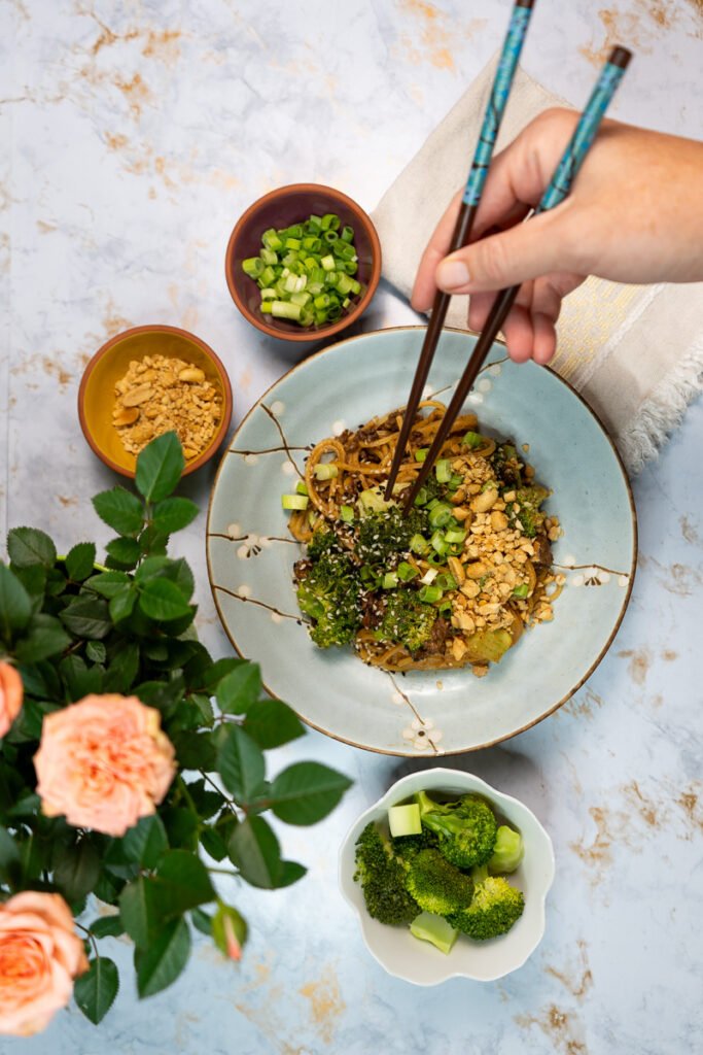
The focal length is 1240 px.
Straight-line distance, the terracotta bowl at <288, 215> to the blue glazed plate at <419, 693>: 28.5 cm.
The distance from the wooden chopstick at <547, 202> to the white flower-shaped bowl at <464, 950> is 40.7 cm.
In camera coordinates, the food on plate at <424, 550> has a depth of 70.3 cm.
